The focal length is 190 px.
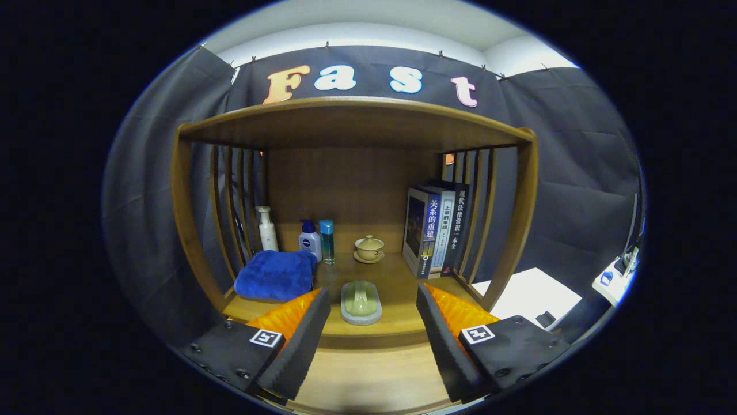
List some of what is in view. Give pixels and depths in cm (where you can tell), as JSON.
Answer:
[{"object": "worktop", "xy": [368, 374]}, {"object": "green soap dish", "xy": [361, 302], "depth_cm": 28.5}]

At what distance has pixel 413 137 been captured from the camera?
31.9 centimetres

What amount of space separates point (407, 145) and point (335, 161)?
8.11 inches

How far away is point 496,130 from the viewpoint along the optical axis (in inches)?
7.62

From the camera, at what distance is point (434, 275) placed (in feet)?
1.41

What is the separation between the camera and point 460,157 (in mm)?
411

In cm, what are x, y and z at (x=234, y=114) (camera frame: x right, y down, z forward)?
(-17.0, -14.0, 14.6)

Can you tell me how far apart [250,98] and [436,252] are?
116.3 cm

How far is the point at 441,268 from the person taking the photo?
1.398ft

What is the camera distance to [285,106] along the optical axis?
0.16 meters

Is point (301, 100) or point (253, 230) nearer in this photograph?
point (301, 100)

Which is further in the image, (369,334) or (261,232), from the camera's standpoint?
(261,232)

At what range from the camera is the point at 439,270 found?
42.6 centimetres

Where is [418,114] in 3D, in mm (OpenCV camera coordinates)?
(51, -136, 189)

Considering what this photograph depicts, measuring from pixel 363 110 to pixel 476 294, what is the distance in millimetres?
429

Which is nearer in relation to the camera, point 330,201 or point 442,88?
point 330,201

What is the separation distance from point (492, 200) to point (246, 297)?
52.8cm

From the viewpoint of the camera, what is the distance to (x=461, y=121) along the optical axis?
191 mm
